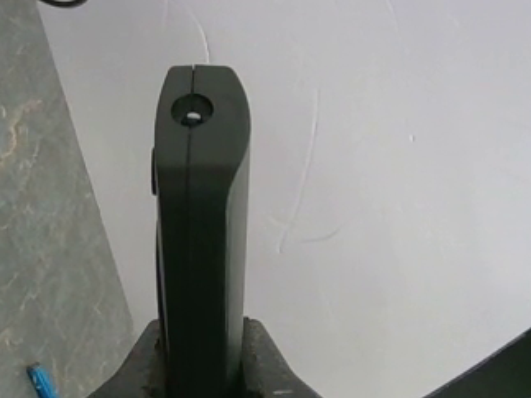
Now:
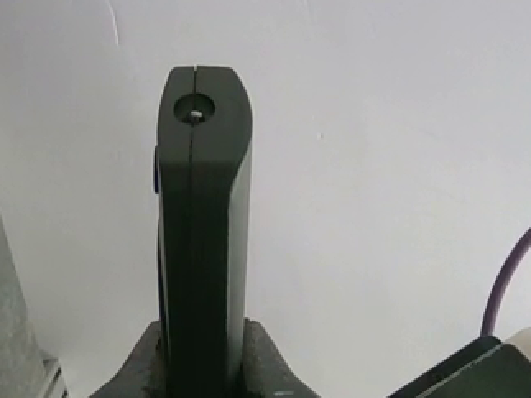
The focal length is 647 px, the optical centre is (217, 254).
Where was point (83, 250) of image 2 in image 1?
hidden
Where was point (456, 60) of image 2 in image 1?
out of view
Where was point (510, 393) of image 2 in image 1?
moved
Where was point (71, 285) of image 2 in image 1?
hidden
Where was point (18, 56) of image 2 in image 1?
[117, 81]
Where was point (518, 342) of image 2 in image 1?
out of view
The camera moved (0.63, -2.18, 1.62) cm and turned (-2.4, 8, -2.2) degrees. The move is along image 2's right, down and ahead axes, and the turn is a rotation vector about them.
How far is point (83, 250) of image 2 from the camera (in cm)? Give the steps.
In image 1: hidden, so can't triangulate
Depth ≈ 75.5 cm
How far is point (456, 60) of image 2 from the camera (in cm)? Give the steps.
In image 1: out of view, so can't triangulate
Depth ≈ 73.8 cm
